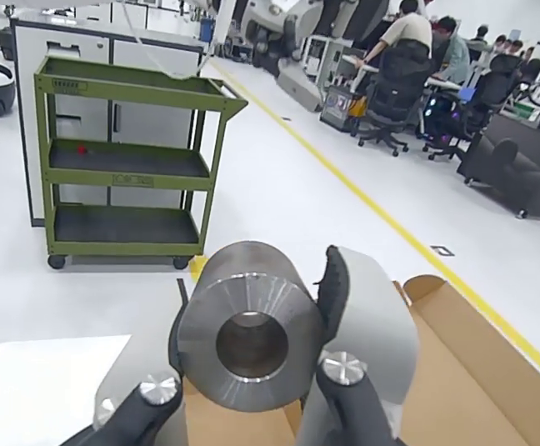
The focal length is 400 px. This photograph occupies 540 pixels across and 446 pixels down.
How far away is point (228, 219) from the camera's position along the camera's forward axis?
2108 millimetres

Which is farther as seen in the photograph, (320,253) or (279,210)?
(279,210)

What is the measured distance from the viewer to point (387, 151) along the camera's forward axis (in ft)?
12.117

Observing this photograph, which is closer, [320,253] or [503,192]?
[320,253]

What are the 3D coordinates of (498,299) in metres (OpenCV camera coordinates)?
(1.127, 0.379, 1.984)

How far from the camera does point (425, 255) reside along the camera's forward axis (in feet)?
7.236

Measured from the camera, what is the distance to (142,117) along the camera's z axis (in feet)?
5.559

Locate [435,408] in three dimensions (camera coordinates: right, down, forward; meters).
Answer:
(0.200, 0.223, 0.462)

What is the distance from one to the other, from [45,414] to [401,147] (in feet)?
12.090

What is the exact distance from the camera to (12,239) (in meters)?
1.646

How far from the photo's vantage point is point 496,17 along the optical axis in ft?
18.560

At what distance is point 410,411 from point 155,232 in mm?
1408

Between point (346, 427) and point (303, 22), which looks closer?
point (346, 427)

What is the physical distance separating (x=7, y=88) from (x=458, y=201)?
3309 millimetres

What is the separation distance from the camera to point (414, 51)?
341.8 cm

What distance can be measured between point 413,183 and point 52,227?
8.278 feet

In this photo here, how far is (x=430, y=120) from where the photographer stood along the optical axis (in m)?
3.998

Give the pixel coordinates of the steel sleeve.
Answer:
[250, 343]
